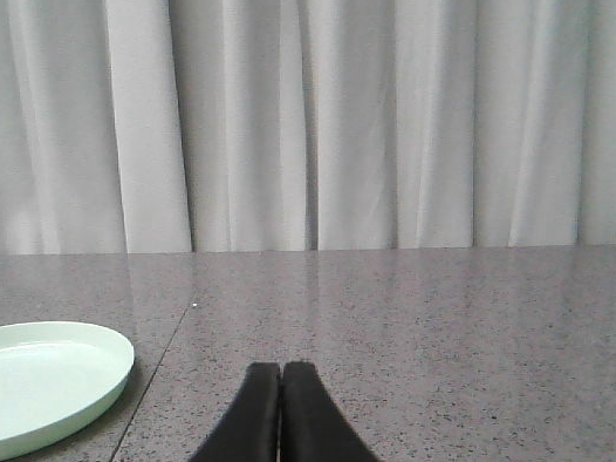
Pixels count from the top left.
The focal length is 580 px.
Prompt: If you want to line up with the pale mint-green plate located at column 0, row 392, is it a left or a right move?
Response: left

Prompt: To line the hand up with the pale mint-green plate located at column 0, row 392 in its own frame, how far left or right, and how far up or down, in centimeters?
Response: left: 20.4, down: 17.4

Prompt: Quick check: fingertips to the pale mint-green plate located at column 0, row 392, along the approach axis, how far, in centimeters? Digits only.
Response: 26.4

